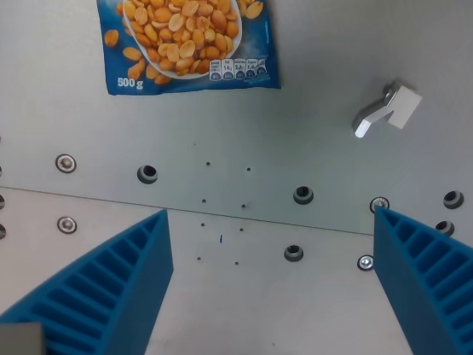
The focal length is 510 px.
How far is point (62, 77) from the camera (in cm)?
42.6
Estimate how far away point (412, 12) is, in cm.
40.3
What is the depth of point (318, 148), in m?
0.45
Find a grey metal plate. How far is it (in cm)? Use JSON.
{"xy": [456, 35], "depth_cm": 41.0}
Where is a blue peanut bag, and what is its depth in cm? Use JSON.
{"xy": [181, 32], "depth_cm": 38.7}
